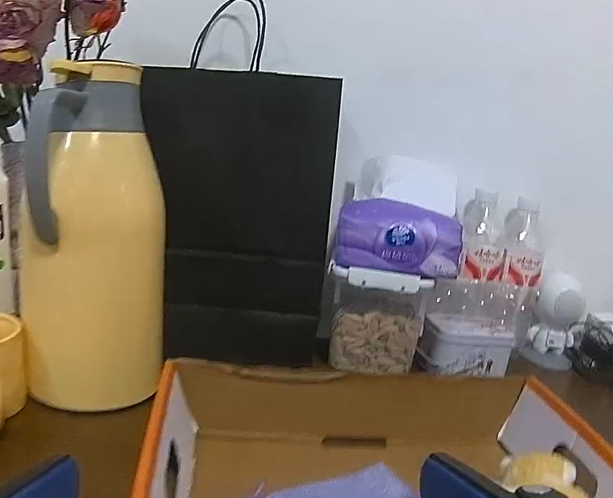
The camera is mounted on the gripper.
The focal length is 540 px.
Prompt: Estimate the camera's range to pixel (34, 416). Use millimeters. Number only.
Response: 421

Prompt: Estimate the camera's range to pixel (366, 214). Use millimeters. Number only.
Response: 584

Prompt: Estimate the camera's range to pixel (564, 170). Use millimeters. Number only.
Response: 729

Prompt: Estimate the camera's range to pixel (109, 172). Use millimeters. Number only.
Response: 428

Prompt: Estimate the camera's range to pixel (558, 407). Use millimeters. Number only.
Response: 411

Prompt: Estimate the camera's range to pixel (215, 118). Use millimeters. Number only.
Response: 564

